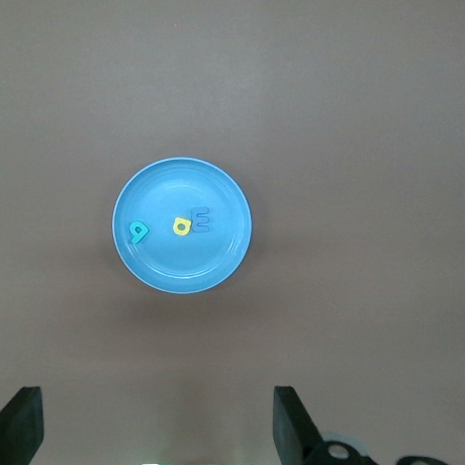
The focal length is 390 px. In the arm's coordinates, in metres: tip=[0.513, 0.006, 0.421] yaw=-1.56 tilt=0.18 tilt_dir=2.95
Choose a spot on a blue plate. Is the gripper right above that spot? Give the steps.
Blue plate: pixel (182, 212)
Going straight down, the gripper lands at: (187, 214)
Offset right in the picture ≈ -0.007 m
Offset up in the picture ≈ 0.002 m
Picture right, in the arm's axes = (cos(yaw), sin(yaw)) = (cos(-1.56), sin(-1.56)) = (0.011, -1.000)
Picture up, in the arm's axes = (-sin(yaw), cos(yaw)) = (1.000, 0.011)
Move = offset right × picture right + offset up × picture up = -0.007 × (0.011, -1.000) + 0.002 × (1.000, 0.011) = (0.002, 0.007) m
Goal = tip + move = (0.513, 0.006) + (0.002, 0.007) = (0.515, 0.013) m
Distance to move = √(0.002² + 0.007²) = 0.007 m
Lined up (within 0.02 m)? 0.007 < 0.02, so yes
